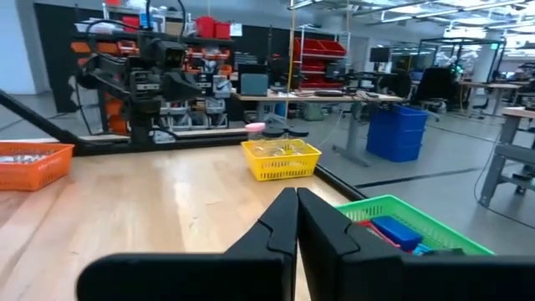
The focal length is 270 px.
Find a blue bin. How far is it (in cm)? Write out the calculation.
Pixel: (397, 133)
Endpoints: (370, 127), (421, 138)
Apparent span = √((421 − 370)² + (138 − 127)²) = 52 px
Physical span ≈ 54.4 cm
Depth = focal length × physical span / apparent span = 270 × 54.4 / 52 = 282.5 cm
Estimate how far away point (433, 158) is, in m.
2.94
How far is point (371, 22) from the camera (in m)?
4.02
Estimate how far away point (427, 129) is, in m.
3.99
